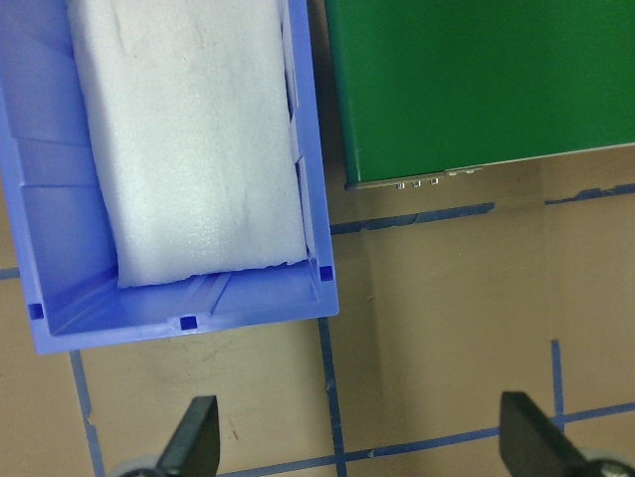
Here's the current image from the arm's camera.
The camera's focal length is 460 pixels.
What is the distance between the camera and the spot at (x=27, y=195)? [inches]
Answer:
11.6
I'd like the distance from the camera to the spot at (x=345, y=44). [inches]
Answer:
14.1
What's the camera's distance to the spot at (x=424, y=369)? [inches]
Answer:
18.6
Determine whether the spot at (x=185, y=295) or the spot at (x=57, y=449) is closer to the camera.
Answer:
spot at (x=185, y=295)
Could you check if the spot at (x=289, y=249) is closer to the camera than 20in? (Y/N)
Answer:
Y
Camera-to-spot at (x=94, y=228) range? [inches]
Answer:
15.0
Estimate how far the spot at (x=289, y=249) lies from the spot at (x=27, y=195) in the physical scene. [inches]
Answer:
7.9
